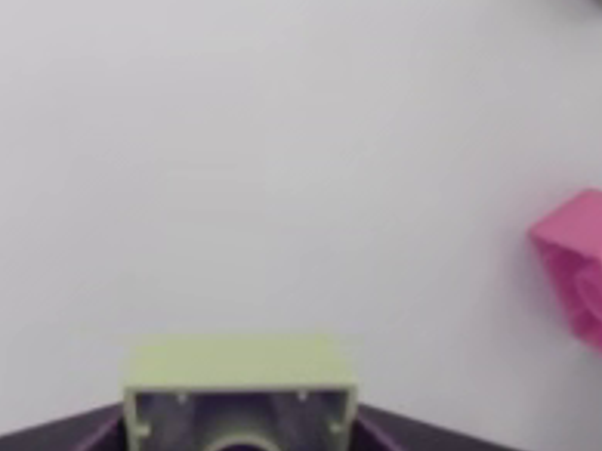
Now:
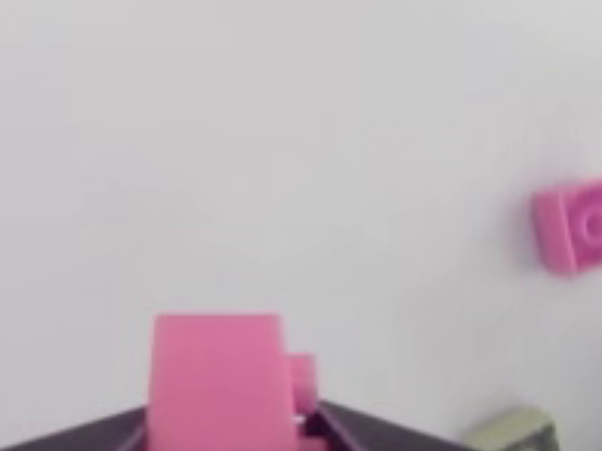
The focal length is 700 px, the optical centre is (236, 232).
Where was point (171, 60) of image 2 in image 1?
out of view
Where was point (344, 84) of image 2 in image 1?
out of view
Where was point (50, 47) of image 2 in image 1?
out of view
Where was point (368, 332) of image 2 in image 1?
out of view
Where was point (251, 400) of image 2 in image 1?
moved
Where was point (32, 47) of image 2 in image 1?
out of view
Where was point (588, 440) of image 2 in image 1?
out of view
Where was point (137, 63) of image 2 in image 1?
out of view
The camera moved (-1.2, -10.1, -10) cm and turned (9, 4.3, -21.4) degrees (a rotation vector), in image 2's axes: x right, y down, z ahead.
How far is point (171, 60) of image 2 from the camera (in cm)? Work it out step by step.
In image 1: out of view, so can't triangulate
Estimated depth ≈ 23.5 cm
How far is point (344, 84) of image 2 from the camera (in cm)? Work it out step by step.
In image 1: out of view, so can't triangulate
Estimated depth ≈ 24.1 cm
